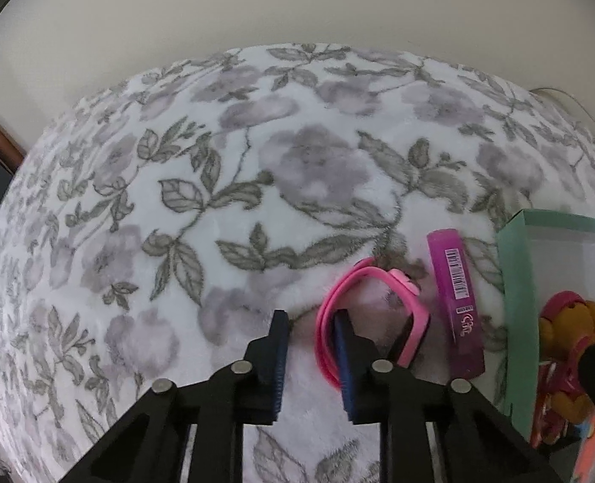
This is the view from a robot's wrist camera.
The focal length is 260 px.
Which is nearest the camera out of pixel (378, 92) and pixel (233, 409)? Pixel (233, 409)
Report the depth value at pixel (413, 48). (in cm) 22.2 cm
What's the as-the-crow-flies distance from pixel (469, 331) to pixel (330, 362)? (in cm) 7.0 cm
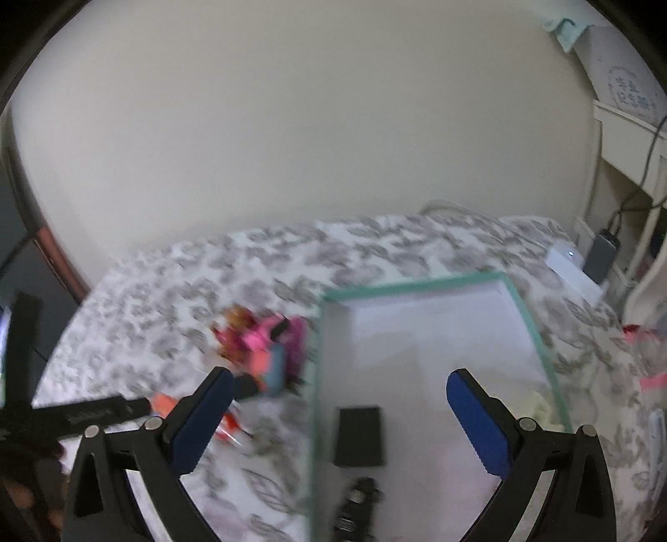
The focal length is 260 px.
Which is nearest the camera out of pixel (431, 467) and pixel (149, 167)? Pixel (431, 467)
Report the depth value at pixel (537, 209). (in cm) 39.6 cm
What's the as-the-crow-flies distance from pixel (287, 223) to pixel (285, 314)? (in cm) 26.5 cm
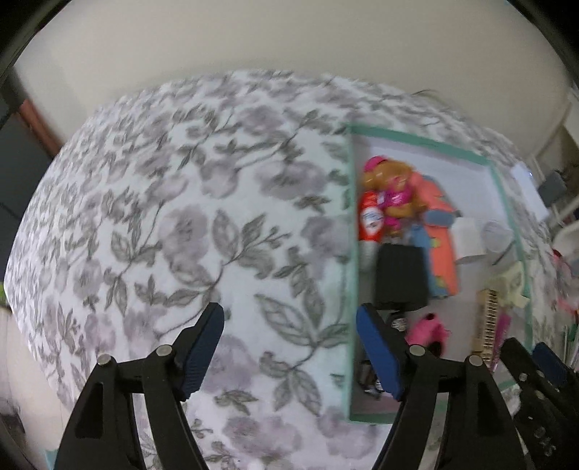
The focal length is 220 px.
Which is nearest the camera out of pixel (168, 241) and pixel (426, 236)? Pixel (426, 236)
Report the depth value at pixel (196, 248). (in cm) 20.6 cm
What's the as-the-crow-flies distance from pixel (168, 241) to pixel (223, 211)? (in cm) 6.9 cm
